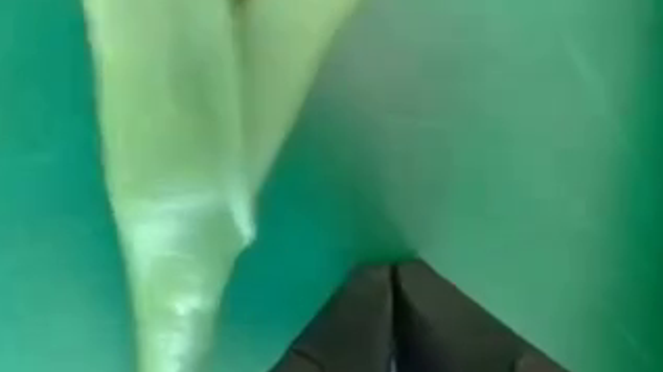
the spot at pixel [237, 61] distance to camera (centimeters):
9
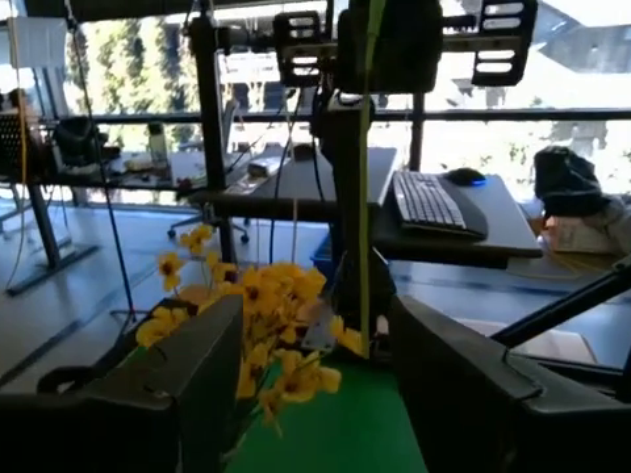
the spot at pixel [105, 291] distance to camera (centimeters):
278
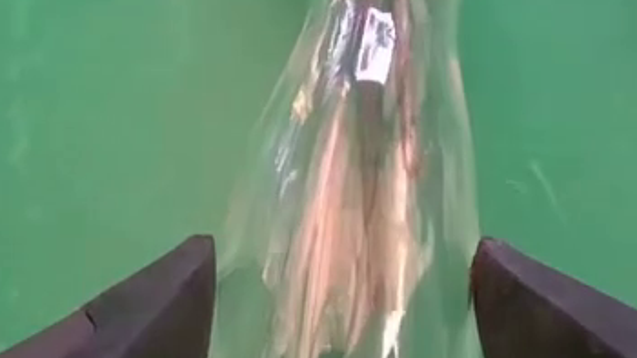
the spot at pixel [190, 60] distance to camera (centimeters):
16
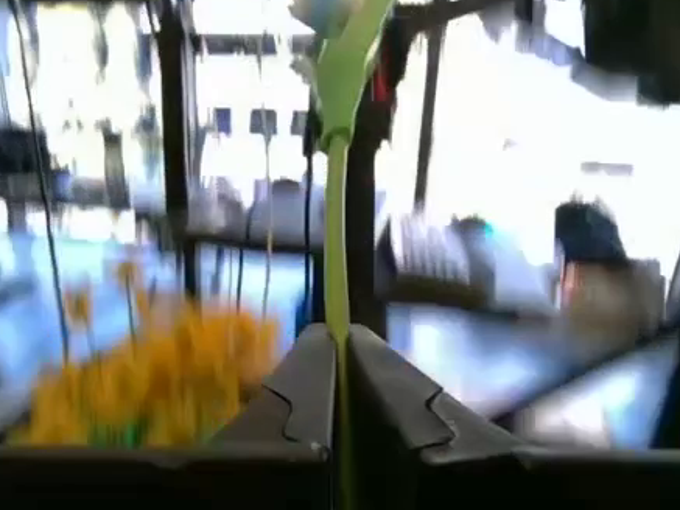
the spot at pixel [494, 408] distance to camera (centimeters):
60
